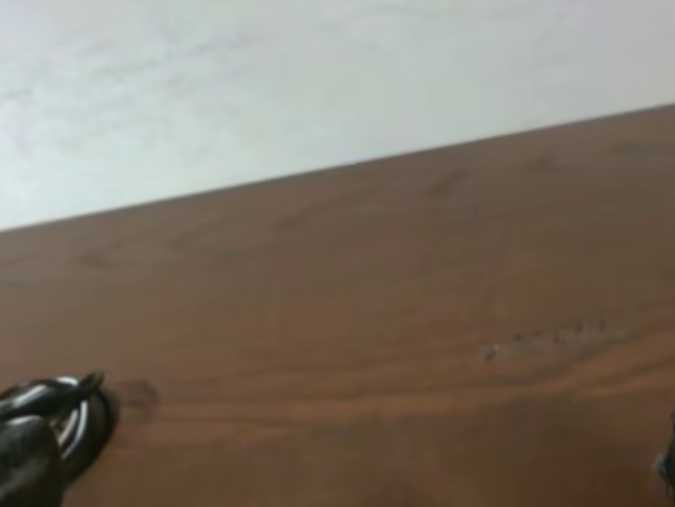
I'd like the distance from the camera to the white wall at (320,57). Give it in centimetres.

54.8 cm

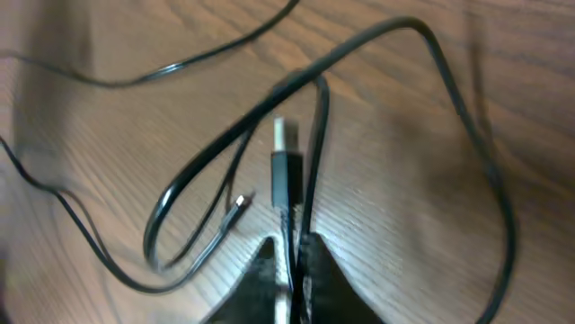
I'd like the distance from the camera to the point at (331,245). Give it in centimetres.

17.8 cm

